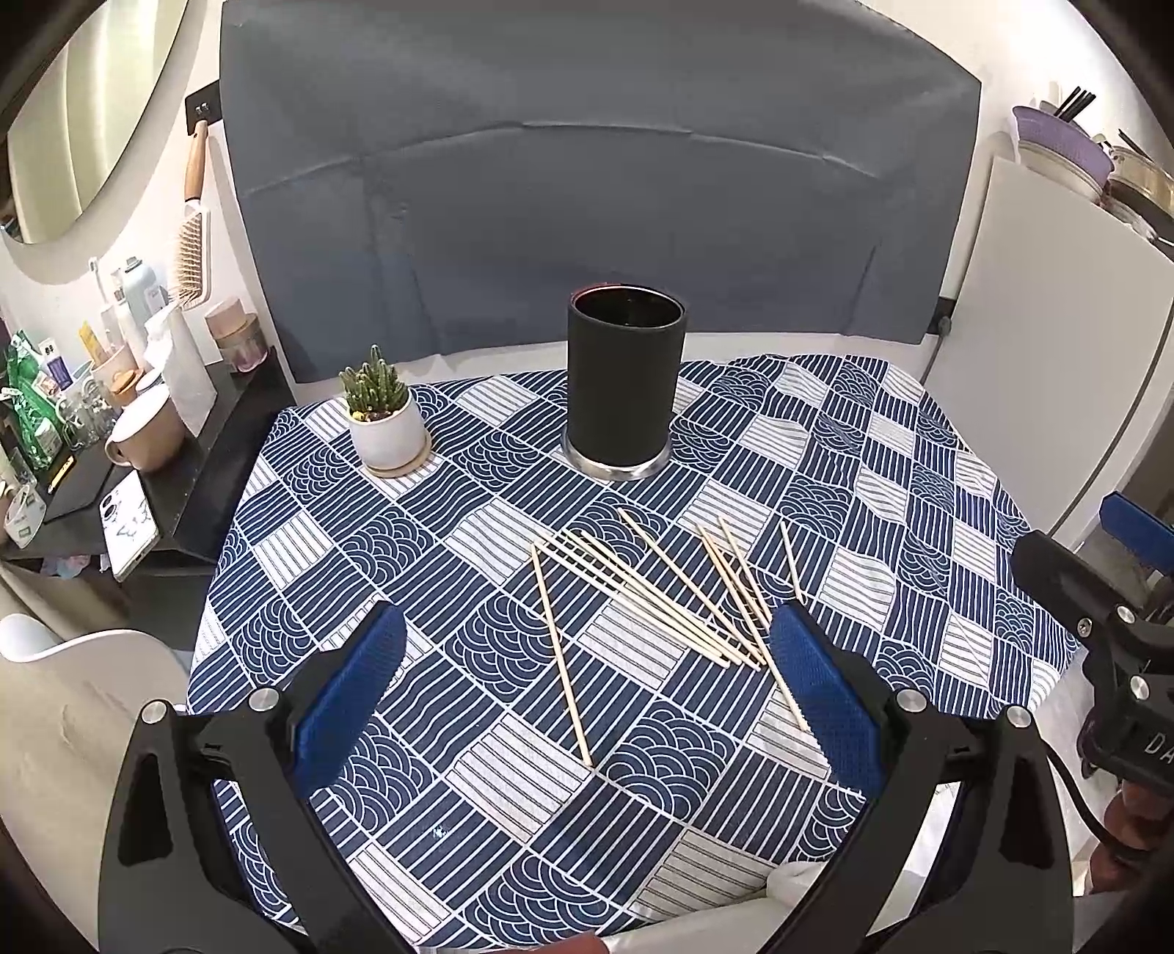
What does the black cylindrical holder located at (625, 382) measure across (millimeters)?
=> 101 mm
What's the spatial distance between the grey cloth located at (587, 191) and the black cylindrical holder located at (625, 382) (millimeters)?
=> Estimated: 290 mm.
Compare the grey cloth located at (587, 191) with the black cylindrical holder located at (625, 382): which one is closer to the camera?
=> The black cylindrical holder is closer.
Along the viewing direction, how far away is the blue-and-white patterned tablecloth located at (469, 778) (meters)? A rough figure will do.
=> Maybe 0.25 m.
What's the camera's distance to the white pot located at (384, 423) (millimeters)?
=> 395 mm or so.
